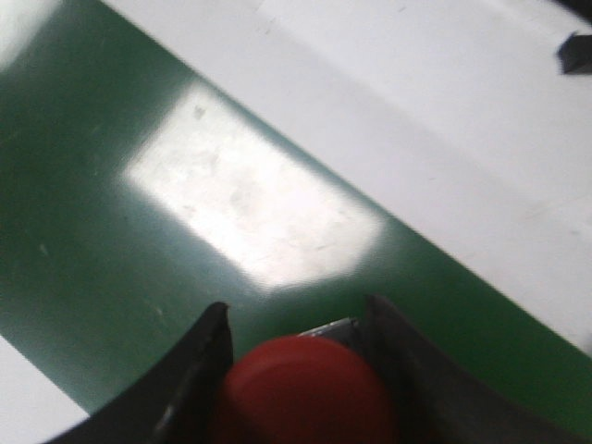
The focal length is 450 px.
I'd like to know which is nearer the camera: the green belt at [112, 278] or the red button at [310, 389].
(a) the green belt
(b) the red button
b

The point at [104, 258] or the point at [441, 98], farther from camera?
(a) the point at [104, 258]
(b) the point at [441, 98]
b

Tell me by how much the point at [147, 172] is farther from the camera than the point at [253, 354].
(a) 0.061 m
(b) 0.086 m
(c) 0.044 m
(d) 0.120 m
d

What's the 3D distance the green belt at [112, 278] to the red button at [310, 389]?
(a) 0.146 m
(b) 0.225 m
a

Camera-wise, the point at [518, 70] or the point at [65, 339], which is closer?
(a) the point at [65, 339]
(b) the point at [518, 70]
a

